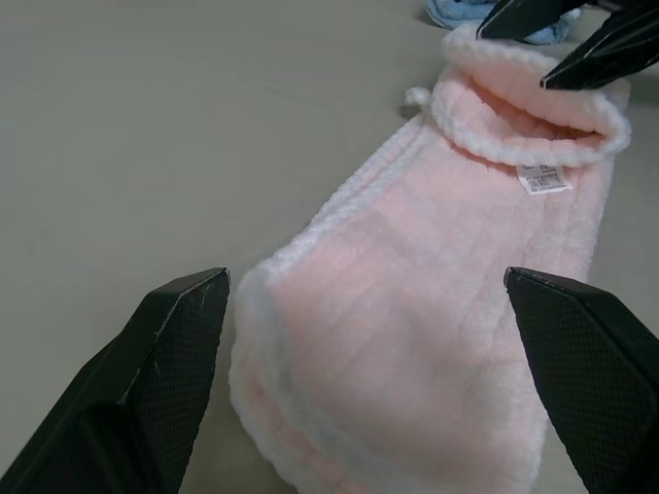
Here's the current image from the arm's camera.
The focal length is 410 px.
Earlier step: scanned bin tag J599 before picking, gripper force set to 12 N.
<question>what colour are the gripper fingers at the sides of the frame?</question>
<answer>Black</answer>
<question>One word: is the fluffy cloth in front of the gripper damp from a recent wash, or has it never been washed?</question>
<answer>Unknown</answer>
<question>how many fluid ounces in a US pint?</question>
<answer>There are 16 US fluid ounces in a US pint.</answer>
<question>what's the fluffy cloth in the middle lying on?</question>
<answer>A plain grey surface</answer>
<question>Farther one, the spot at pixel [440, 104] or the spot at pixel [611, 431]?</question>
<answer>The spot at pixel [440, 104].</answer>
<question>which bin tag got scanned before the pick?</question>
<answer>The bin tag scanned was J599.</answer>
<question>Depth reading at the small white label near [543, 181]?</question>
<answer>21.7 cm.</answer>
